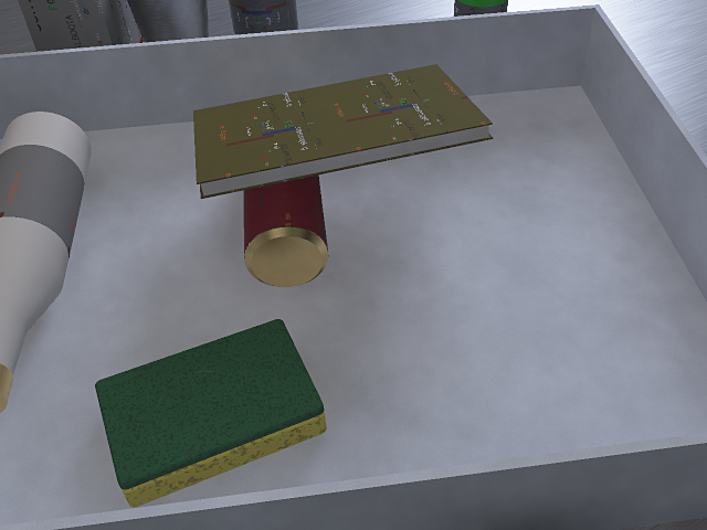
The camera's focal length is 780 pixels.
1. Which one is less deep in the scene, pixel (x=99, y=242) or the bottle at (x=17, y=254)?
the bottle at (x=17, y=254)
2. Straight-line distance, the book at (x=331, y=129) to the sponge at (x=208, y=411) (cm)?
19.3 centimetres
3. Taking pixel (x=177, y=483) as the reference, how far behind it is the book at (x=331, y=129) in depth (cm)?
8.9 centimetres
